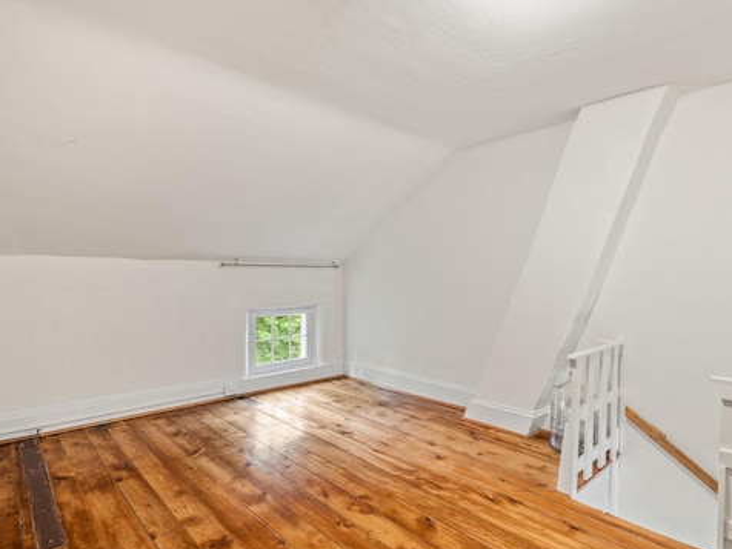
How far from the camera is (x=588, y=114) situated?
2543 millimetres

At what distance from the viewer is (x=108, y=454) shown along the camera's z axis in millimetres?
2541

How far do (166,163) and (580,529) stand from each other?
283 cm

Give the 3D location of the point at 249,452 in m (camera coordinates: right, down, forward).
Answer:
(-0.71, 1.10, 2.56)

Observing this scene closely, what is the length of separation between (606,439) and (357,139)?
2.43m

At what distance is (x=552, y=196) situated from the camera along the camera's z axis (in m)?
2.72

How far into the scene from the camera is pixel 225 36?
1.81 meters

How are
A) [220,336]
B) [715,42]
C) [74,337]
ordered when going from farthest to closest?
[220,336], [74,337], [715,42]

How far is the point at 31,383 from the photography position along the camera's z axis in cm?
283

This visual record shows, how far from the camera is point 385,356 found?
4076 mm

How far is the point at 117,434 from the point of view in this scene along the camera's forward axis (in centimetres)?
286

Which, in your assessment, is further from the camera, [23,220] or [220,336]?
[220,336]

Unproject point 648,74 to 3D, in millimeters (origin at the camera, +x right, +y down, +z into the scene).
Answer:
(1424, -1004, 2171)

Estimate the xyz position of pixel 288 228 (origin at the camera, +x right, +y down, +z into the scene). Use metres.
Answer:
(-0.66, -0.39, 3.63)

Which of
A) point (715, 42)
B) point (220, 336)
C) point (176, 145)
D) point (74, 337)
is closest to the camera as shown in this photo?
point (715, 42)

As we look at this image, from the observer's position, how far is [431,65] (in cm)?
207

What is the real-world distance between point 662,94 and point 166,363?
3768mm

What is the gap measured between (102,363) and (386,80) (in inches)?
109

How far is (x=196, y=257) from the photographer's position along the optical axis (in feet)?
11.7

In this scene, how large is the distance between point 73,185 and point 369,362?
2.84 metres

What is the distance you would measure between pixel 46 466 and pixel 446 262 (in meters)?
3.00

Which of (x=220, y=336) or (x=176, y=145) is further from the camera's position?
(x=220, y=336)

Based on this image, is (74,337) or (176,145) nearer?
(176,145)
